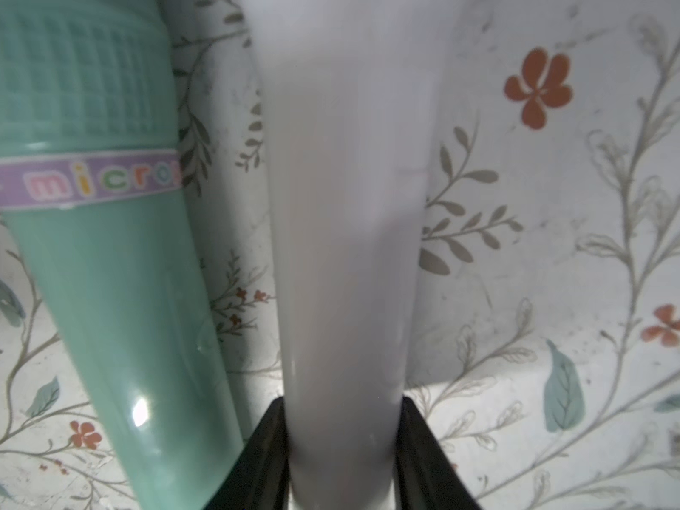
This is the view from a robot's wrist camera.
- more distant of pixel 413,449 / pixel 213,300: Pixel 213,300
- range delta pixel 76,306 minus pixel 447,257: -22 mm
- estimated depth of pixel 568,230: 82 mm
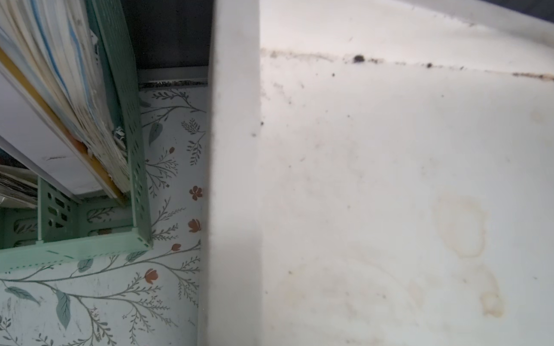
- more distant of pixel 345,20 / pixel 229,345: Pixel 345,20
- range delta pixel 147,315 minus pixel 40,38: 164 mm
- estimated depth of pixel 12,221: 276 mm
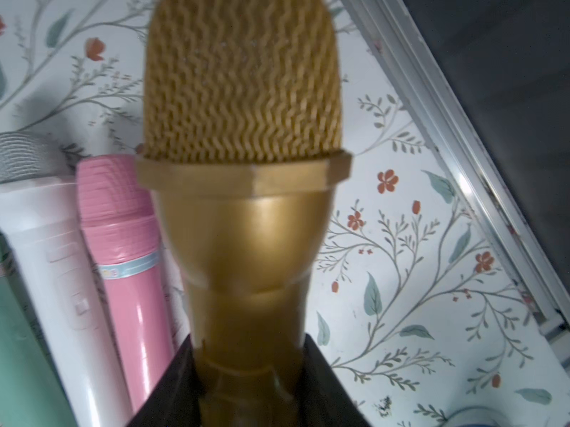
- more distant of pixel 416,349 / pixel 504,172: Pixel 504,172
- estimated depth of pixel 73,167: 161 mm
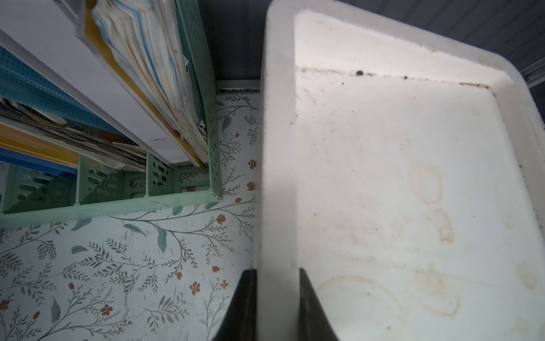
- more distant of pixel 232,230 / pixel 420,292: Pixel 232,230
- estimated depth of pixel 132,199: 251 mm
